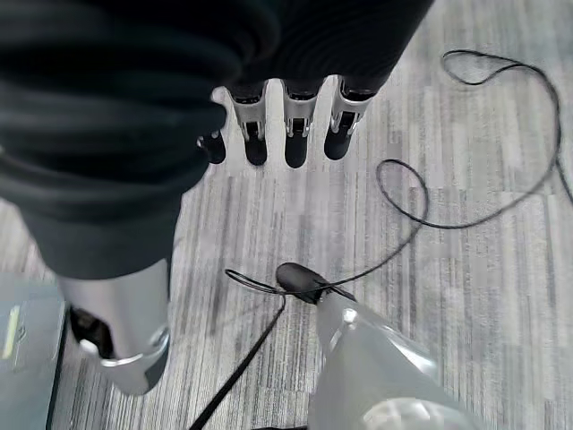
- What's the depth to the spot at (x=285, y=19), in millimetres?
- 62 mm
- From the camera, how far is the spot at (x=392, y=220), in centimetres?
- 64.0 cm
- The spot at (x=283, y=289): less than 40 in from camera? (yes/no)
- yes
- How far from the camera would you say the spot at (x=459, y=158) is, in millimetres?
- 656 mm
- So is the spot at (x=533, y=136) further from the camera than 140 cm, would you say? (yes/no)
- no
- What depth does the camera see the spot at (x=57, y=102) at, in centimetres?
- 4.0 cm
